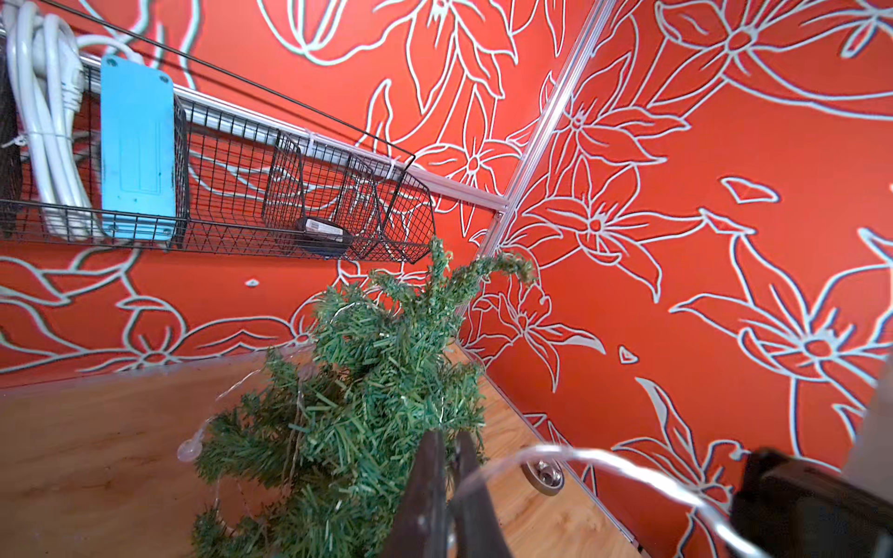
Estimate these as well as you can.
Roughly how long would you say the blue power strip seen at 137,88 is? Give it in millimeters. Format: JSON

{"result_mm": 156}

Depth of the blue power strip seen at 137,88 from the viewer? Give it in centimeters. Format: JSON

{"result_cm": 30}

